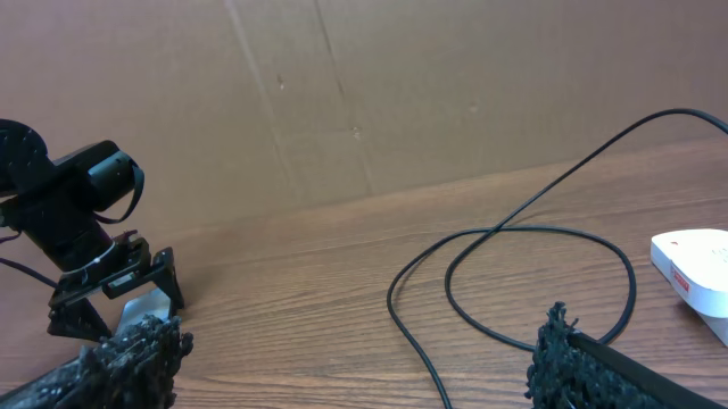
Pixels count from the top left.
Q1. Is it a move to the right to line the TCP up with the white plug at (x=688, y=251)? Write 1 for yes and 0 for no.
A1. 1

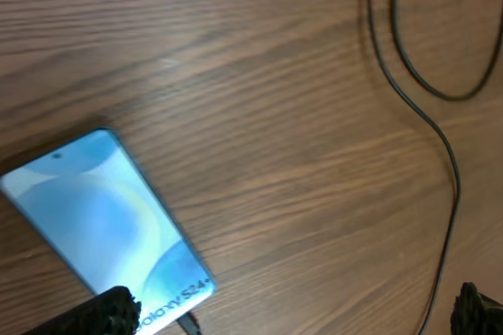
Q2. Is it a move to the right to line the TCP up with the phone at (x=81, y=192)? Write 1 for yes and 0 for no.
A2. 0

